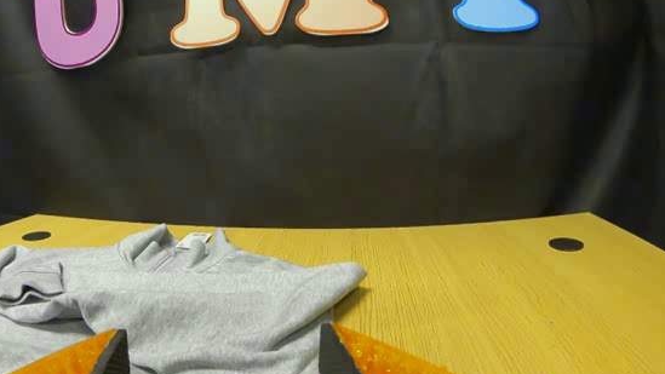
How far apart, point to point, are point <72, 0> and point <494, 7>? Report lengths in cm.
Close to 83.0 cm.

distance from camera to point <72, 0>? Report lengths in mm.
The depth is 584 mm.

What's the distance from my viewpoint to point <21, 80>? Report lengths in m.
About 0.631 m.

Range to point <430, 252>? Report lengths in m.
Roughly 0.528 m.

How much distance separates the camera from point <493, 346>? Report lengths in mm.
I'd say 295 mm.

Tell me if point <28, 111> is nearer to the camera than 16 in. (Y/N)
N

